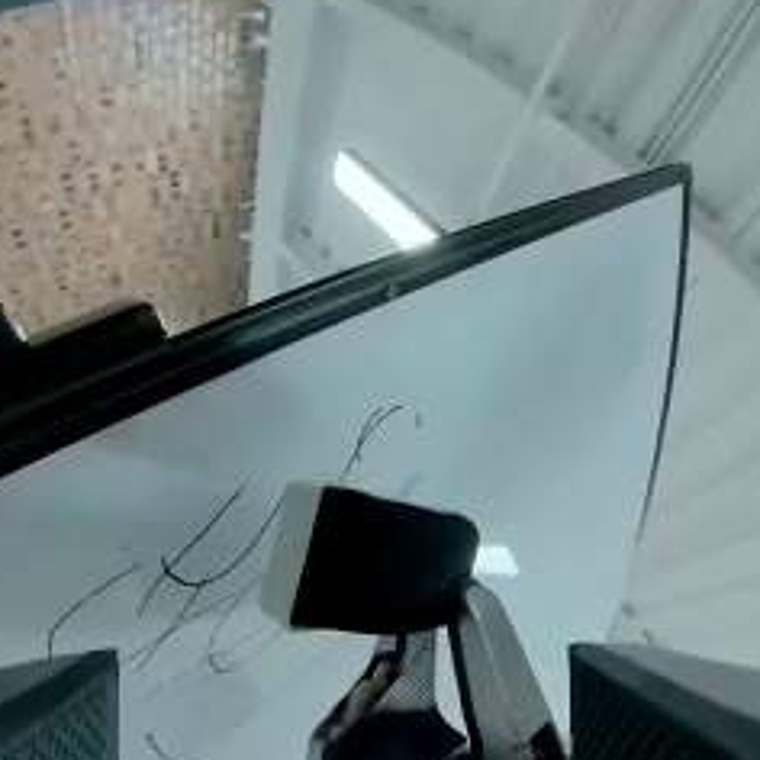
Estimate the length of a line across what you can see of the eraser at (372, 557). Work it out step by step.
Physical size ~ 5.1 cm
Edge pixels: (357, 631), (385, 499)
Size in the image = sqrt((385 - 357)**2 + (631 - 499)**2) = 135 px
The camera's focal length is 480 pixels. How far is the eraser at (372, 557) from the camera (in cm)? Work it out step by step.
Distance = focal length * physical size / size in the image = 480 * 5.1 / 135 = 18.1 cm
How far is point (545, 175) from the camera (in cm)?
174.9
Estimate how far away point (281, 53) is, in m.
2.15
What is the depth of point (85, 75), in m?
1.65
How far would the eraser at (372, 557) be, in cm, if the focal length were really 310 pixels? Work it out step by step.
Distance = focal length * physical size / size in the image = 310 * 5.1 / 135 = 11.7 cm
